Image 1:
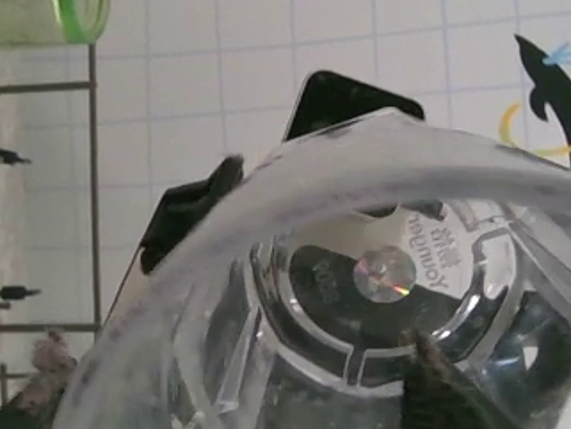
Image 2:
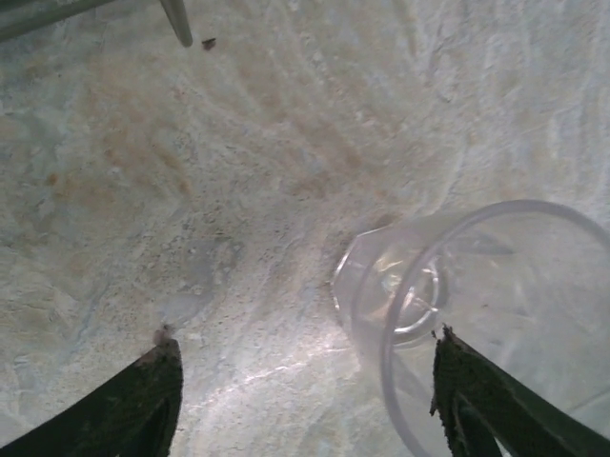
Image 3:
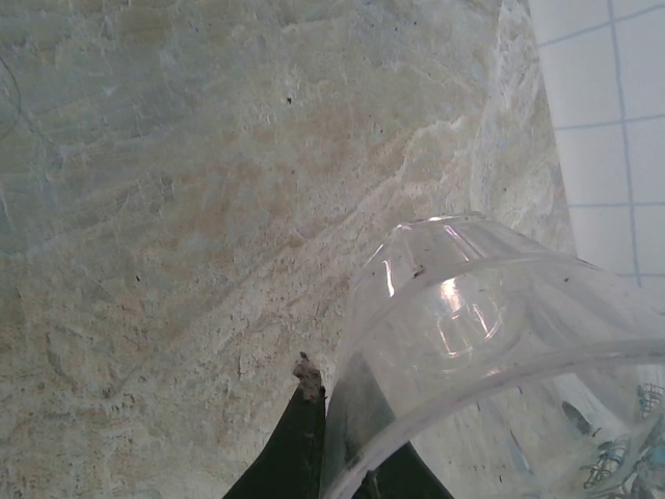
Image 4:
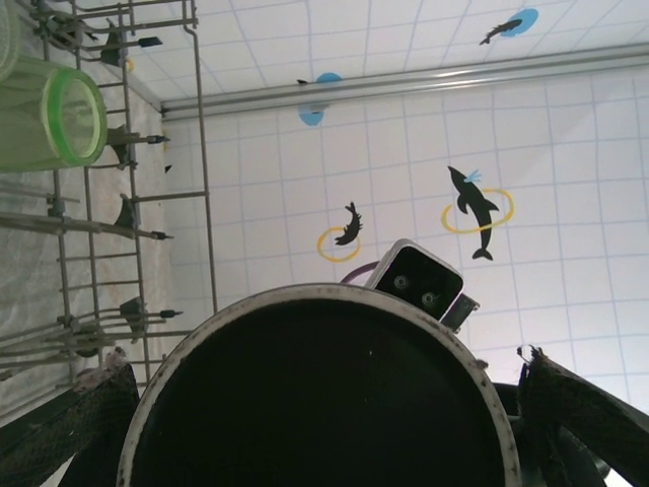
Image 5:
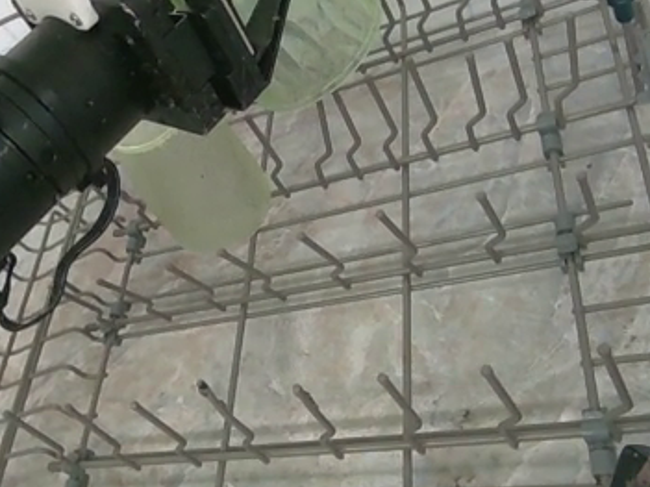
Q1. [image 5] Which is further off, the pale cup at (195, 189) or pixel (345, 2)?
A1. The pale cup at (195, 189)

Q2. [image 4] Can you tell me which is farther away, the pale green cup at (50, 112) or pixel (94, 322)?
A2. Pixel (94, 322)

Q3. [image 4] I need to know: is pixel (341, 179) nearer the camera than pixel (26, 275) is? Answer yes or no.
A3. No

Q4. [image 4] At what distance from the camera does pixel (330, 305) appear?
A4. 90 mm

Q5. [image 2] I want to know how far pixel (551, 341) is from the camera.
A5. 209 mm

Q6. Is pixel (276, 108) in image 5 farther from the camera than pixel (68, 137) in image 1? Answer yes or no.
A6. No

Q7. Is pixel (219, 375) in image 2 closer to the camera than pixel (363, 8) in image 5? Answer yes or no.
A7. Yes

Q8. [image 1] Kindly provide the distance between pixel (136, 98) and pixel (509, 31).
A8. 409 mm

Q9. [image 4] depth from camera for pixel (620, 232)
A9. 728 mm

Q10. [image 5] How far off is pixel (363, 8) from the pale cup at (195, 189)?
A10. 160 mm

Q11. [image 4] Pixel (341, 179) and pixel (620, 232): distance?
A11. 527 mm

